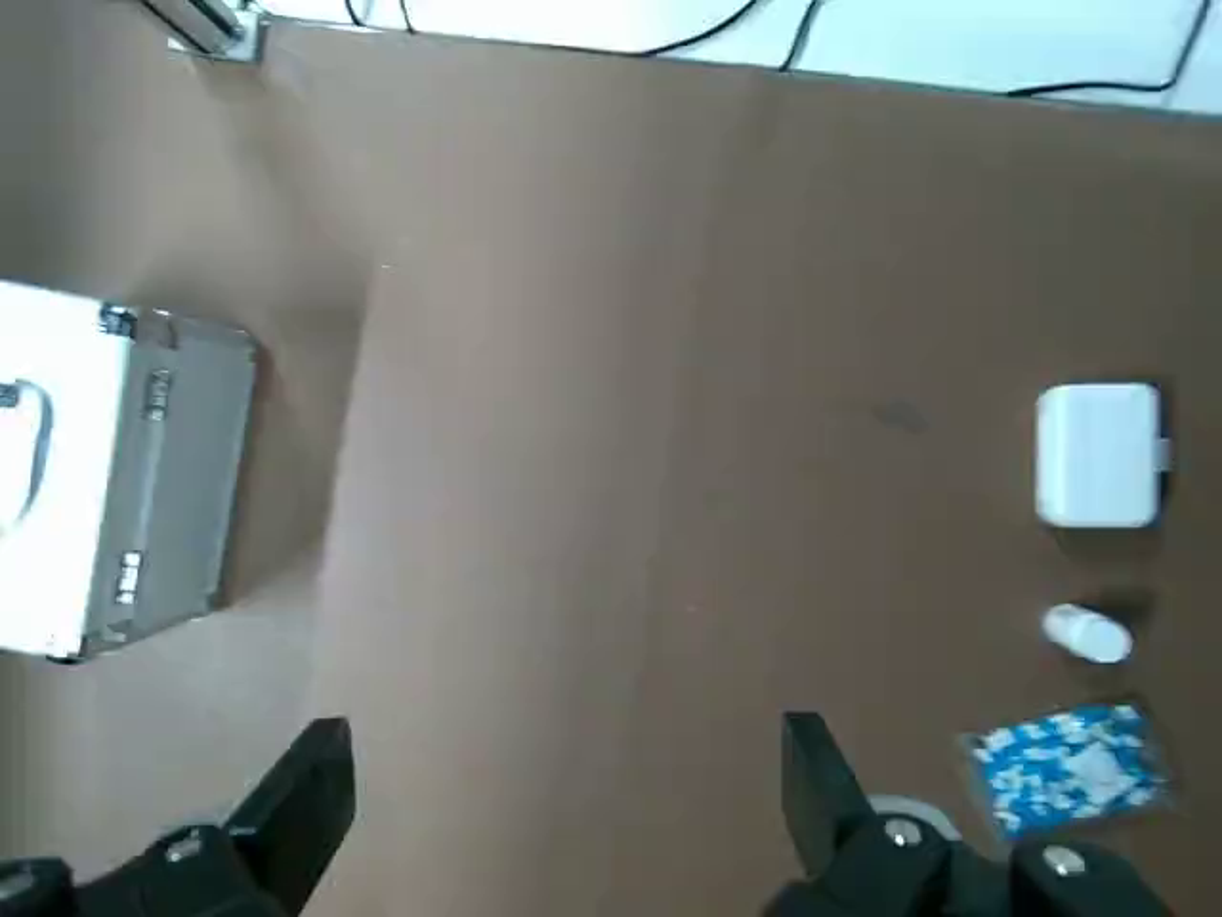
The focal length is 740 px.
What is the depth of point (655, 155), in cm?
60.3
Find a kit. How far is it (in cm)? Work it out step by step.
Location: (117, 497)
Endpoints: (129, 308), (129, 642)
Apparent span = 642 − 308 = 334 px
Physical span ≈ 24.0 cm
Distance from the camera = focal length × physical span / apparent span = 740 × 24.0 / 334 = 53.2 cm
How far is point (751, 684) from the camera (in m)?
0.605
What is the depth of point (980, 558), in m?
0.587
